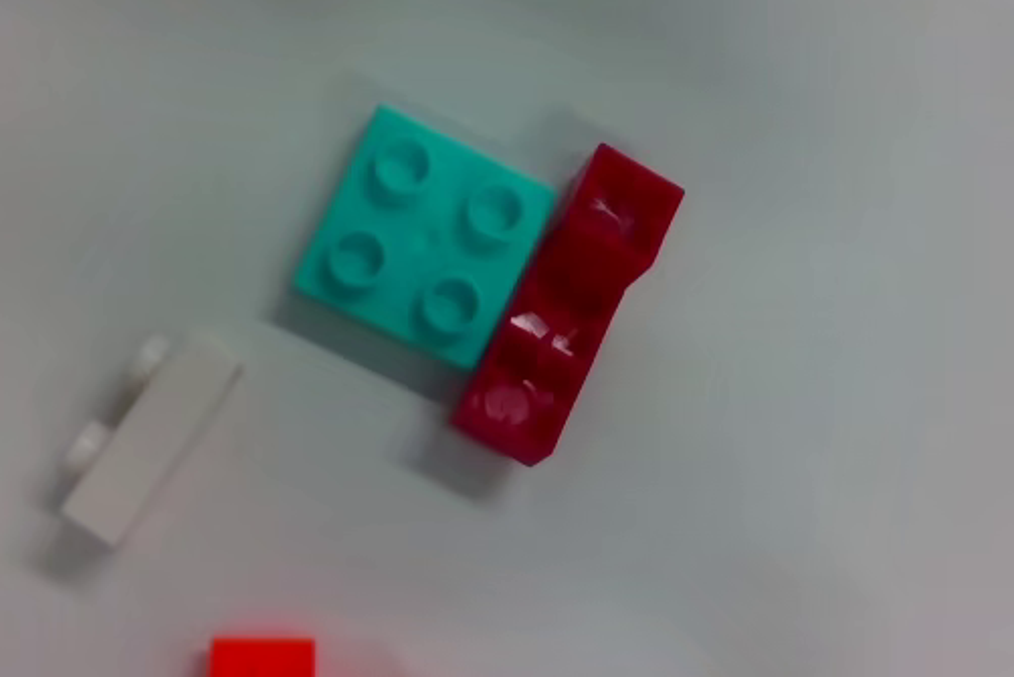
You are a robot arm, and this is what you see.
The actual length of the dark red translucent brick located at <564, 304> is close to 5.0 centimeters.
The depth of the small white brick located at <150, 437> is 17.7 centimeters.
The z-distance from the camera to the dark red translucent brick located at <564, 304> is 19.0 centimeters.
The true width of the dark red translucent brick located at <564, 304> is 1.5 centimeters.
